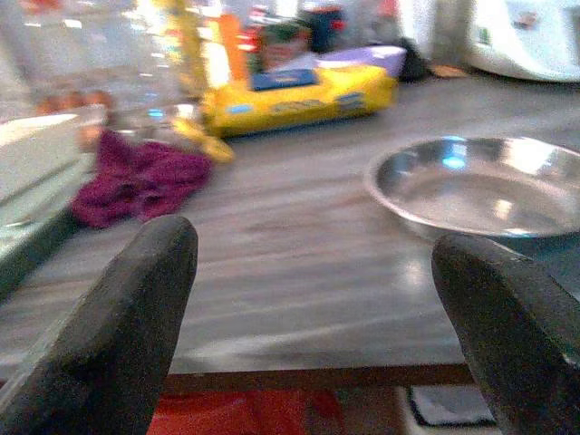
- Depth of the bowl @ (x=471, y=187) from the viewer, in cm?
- 27.1 centimeters
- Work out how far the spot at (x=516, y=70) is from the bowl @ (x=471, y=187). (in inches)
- 12.8 inches
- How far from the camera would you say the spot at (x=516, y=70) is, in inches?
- 19.2 inches
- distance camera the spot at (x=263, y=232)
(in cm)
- 27.5 centimeters
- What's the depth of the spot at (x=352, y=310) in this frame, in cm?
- 19.6 centimeters
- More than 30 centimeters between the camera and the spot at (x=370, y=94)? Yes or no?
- yes
